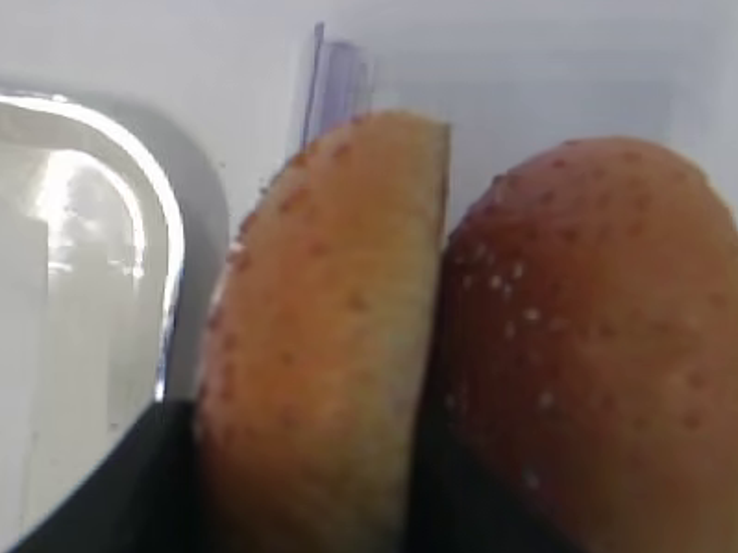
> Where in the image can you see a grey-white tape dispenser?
I don't see a grey-white tape dispenser.
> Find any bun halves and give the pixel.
(491, 398)
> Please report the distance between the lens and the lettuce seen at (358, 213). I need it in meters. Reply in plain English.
The camera can't see the lettuce from here.
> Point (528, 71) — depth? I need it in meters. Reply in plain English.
From the viewpoint of this photo, point (528, 71) is 0.204 m away.
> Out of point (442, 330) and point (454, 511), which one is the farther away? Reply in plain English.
Measured from the camera, the farther of point (442, 330) and point (454, 511) is point (442, 330).
